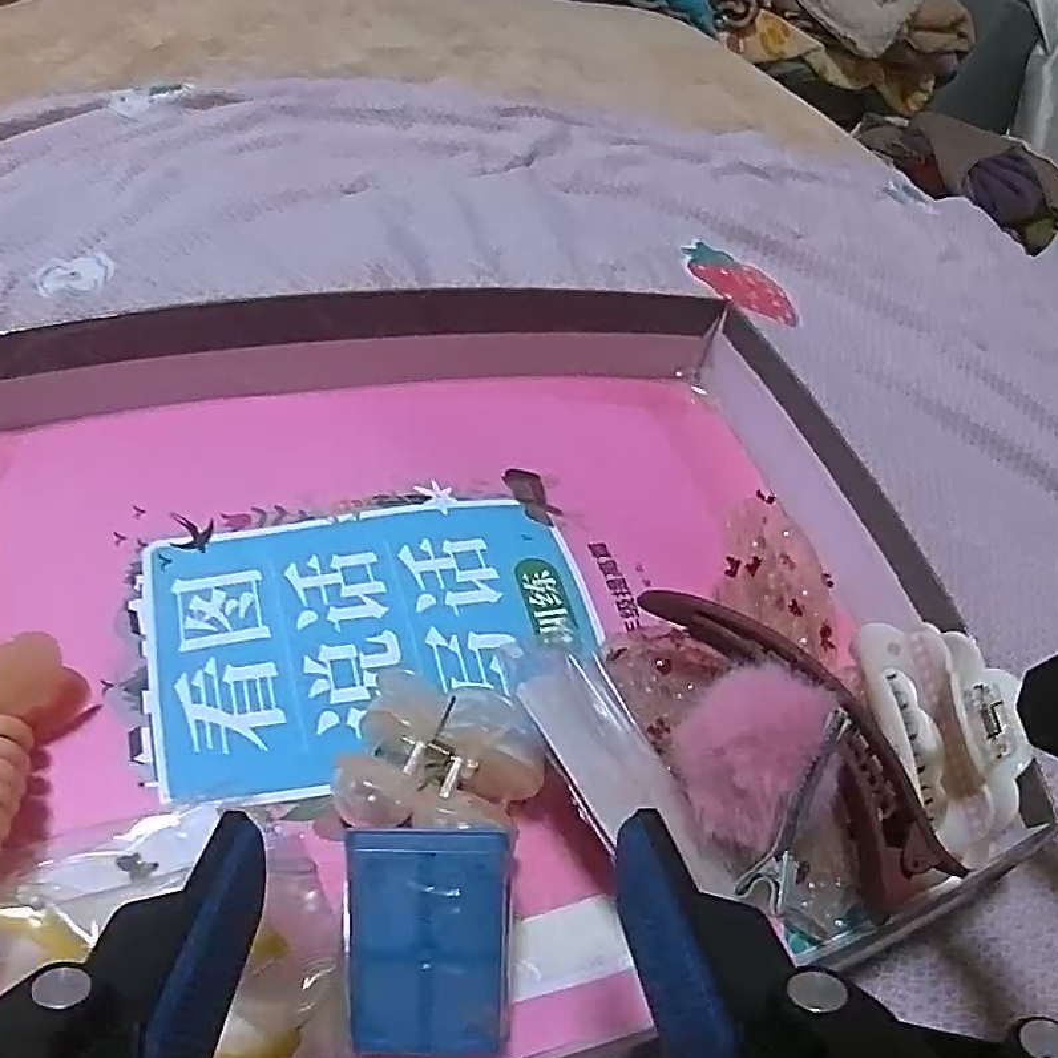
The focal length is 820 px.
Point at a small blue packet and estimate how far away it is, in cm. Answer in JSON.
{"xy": [424, 893], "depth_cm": 14.4}
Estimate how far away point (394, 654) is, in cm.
21.4
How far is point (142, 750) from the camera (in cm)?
18.9
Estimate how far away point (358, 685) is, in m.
0.208
